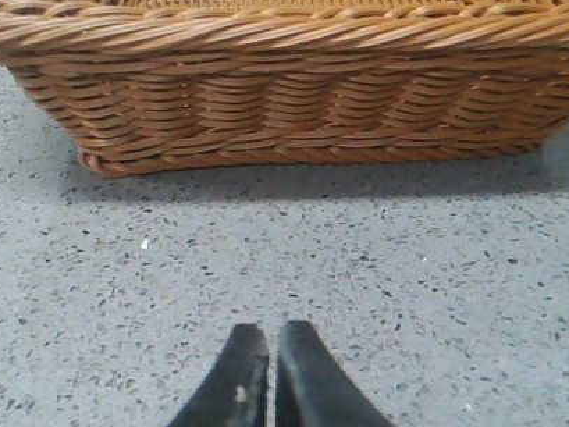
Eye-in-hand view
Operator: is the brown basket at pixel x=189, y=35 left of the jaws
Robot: Yes.
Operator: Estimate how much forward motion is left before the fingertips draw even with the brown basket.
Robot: Roughly 9.3 centimeters.
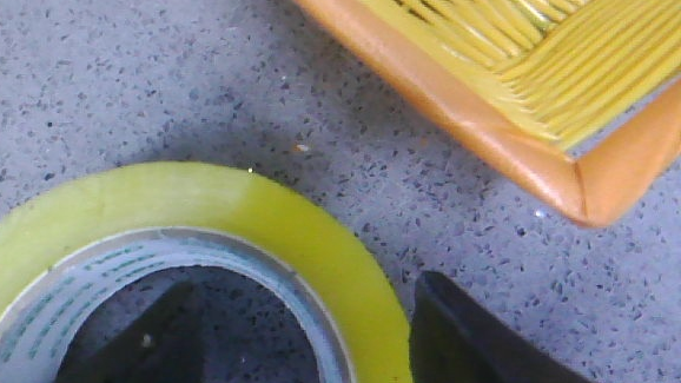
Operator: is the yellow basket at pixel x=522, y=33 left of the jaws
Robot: No.
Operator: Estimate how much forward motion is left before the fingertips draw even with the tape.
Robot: Roughly 0.7 centimeters.
